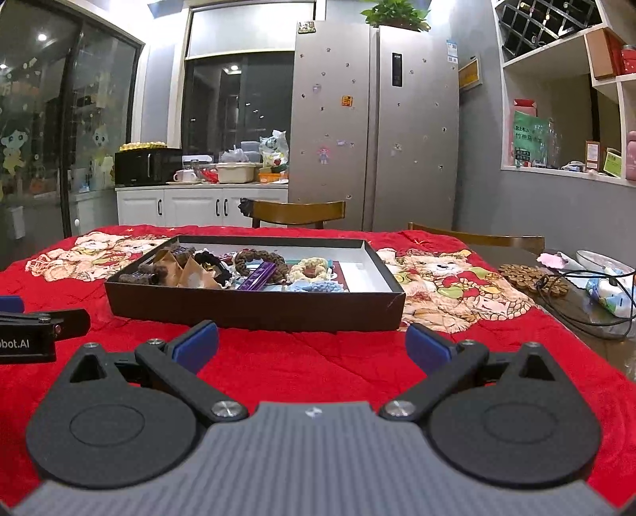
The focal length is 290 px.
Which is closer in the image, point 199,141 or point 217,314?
point 217,314

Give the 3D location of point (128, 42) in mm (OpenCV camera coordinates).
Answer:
(-1568, -1773, 1644)

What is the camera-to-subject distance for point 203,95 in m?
2.138

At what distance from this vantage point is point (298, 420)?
5.2cm

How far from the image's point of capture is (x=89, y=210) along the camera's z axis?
1753 millimetres

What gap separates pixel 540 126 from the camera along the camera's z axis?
0.895 meters

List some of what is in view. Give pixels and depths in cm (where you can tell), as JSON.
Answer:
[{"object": "round wooden trivet", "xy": [531, 278], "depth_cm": 45.1}, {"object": "braided brown ring", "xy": [258, 260]}, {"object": "steel fridge", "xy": [374, 127], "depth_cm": 142.1}, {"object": "shallow dark box", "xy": [254, 306], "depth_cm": 27.2}, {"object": "cream crocheted scrunchie", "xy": [309, 268], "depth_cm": 40.4}]

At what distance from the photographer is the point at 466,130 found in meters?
1.435

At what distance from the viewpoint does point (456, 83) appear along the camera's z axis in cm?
133.2

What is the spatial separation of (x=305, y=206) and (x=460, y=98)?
119.5 centimetres

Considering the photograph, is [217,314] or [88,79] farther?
[88,79]

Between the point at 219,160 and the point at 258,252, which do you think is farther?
the point at 219,160

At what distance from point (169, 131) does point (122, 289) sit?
2.362 meters

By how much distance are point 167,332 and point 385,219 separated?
140.9 cm

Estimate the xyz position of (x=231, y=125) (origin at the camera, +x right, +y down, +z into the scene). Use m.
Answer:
(-0.679, -1.033, 2.199)

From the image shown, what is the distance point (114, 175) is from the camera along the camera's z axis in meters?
1.939

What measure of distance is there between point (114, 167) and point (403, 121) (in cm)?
214.6

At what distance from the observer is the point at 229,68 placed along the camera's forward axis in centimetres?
206.1
